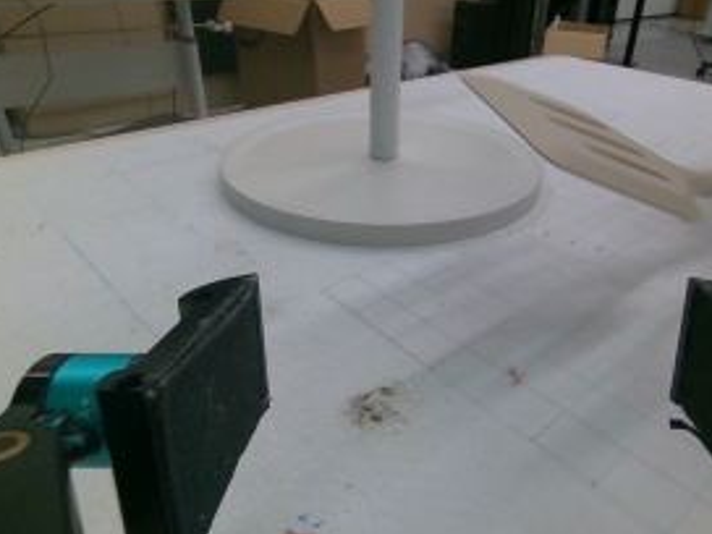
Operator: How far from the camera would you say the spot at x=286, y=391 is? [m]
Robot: Looks like 0.21m.
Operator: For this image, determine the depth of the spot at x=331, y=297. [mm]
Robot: About 258mm from the camera.
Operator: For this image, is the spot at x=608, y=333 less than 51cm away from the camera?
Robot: Yes
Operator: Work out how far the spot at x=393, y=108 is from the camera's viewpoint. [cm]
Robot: It's 36cm away.
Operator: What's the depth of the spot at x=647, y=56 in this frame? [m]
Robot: Its depth is about 3.71m.
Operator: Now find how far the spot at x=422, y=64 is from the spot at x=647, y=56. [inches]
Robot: About 83in apart.
